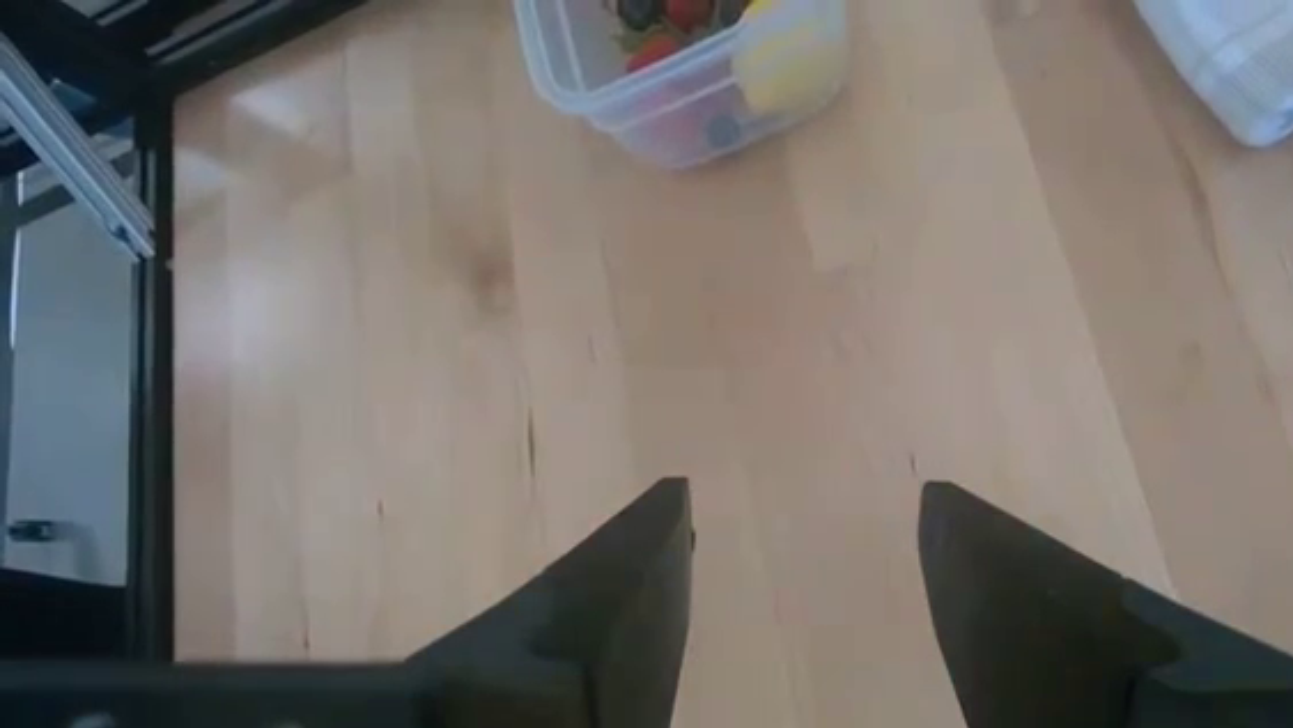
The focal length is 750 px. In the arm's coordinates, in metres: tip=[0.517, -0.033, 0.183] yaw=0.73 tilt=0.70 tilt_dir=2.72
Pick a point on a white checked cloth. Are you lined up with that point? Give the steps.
White checked cloth: pixel (1278, 58)
Where the gripper would land if lowered straight down: (928, 586)
Offset right in the image ≈ 0.127 m
Offset up in the image ≈ 0.164 m
Image right, in the arm's axes = (cos(yaw), sin(yaw)) = (cos(0.73), sin(0.73)) = (0.745, 0.667)
Image up, in the arm's axes = (-sin(yaw), cos(yaw)) = (-0.667, 0.745)
Move = offset right · image right + offset up · image up = 0.127 · (0.745, 0.667) + 0.164 · (-0.667, 0.745) = (-0.015, 0.207) m
Goal = tip + move = (0.517, -0.033) + (-0.015, 0.207) = (0.502, 0.174) m
Length of the move = √((-0.015)² + 0.207²) = 0.208 m
Lined up (within 0.02 m)? 0.208 ≥ 0.02, so no
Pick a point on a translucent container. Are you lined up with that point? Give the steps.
Translucent container: pixel (685, 111)
Where the gripper would land if lowered straight down: (928, 586)
Offset right in the image ≈ -0.072 m
Offset up in the image ≈ 0.174 m
Image right, in the arm's axes = (cos(yaw), sin(yaw)) = (cos(0.73), sin(0.73)) = (0.745, 0.667)
Image up, in the arm's axes = (-sin(yaw), cos(yaw)) = (-0.667, 0.745)
Move = offset right · image right + offset up · image up = -0.072 · (0.745, 0.667) + 0.174 · (-0.667, 0.745) = (-0.170, 0.082) m
Goal = tip + move = (0.517, -0.033) + (-0.170, 0.082) = (0.347, 0.049) m
Length of the move = √((-0.170)² + 0.082²) = 0.189 m
Lined up (within 0.02 m)? 0.189 ≥ 0.02, so no
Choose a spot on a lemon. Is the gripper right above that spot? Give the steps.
Lemon: pixel (788, 60)
Where the gripper would land if lowered straight down: (928, 586)
Offset right in the image ≈ -0.031 m
Offset up in the image ≈ 0.185 m
Image right, in the arm's axes = (cos(yaw), sin(yaw)) = (cos(0.73), sin(0.73)) = (0.745, 0.667)
Image up, in the arm's axes = (-sin(yaw), cos(yaw)) = (-0.667, 0.745)
Move = offset right · image right + offset up · image up = -0.031 · (0.745, 0.667) + 0.185 · (-0.667, 0.745) = (-0.146, 0.117) m
Goal = tip + move = (0.517, -0.033) + (-0.146, 0.117) = (0.371, 0.084) m
Length of the move = √((-0.146)² + 0.117²) = 0.187 m
Lined up (within 0.02 m)? 0.187 ≥ 0.02, so no
